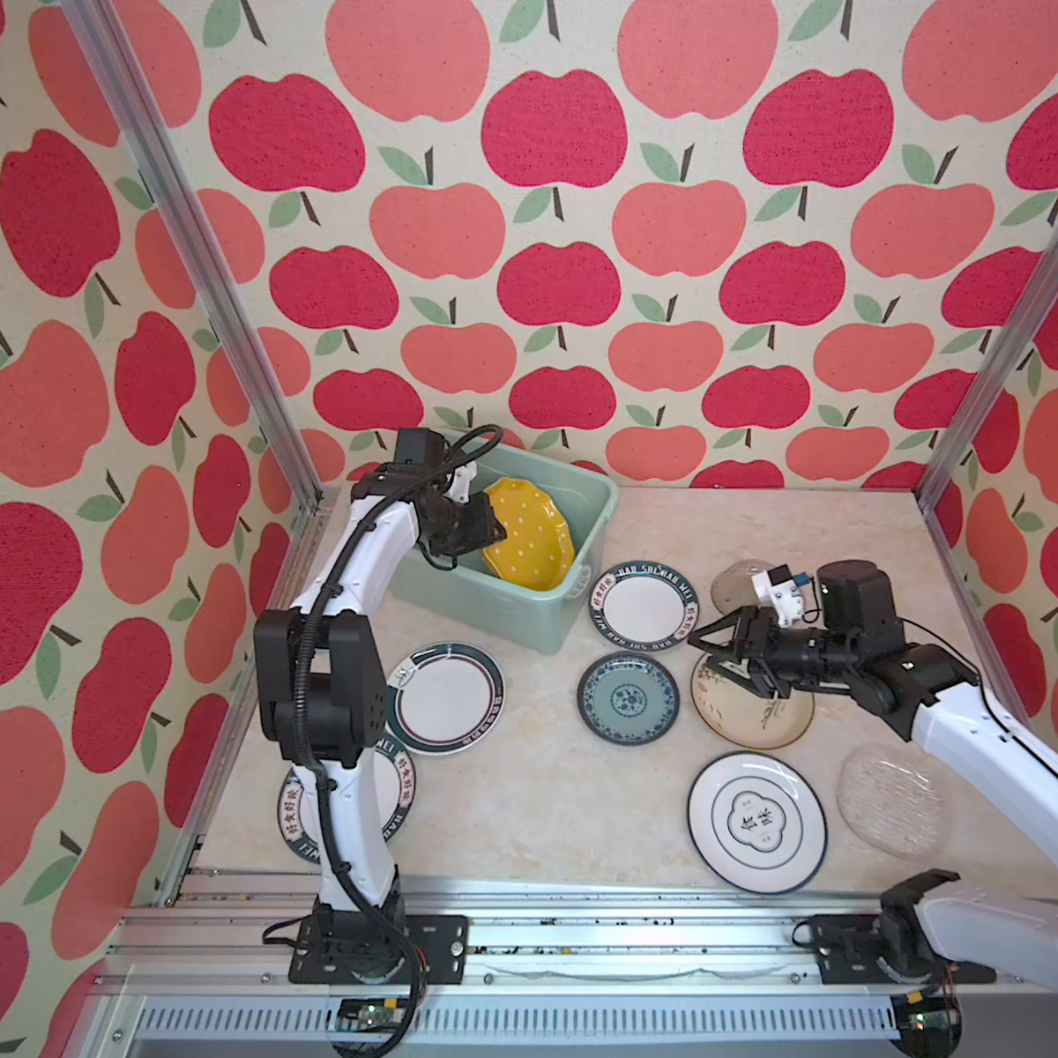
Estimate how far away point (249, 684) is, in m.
1.036
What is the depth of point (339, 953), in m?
0.693
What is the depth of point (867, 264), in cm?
95.1
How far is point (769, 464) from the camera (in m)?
1.227
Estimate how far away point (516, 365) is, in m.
1.073
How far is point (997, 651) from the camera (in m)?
1.071
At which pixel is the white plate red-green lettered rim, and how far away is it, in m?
(636, 606), 1.074 m
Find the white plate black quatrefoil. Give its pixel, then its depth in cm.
(756, 820), 84.6 cm
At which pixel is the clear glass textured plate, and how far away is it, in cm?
(894, 801), 86.9 cm
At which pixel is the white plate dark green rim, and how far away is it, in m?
(454, 696), 0.954 m
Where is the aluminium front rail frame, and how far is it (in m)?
(561, 964), 0.752 m
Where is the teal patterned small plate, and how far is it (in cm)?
(629, 698), 96.0 cm
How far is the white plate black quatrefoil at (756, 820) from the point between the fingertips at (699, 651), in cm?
25.8
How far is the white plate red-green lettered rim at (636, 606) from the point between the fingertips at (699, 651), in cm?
30.5
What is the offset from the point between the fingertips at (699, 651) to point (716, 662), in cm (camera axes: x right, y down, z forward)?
2.2, 1.6, 1.1
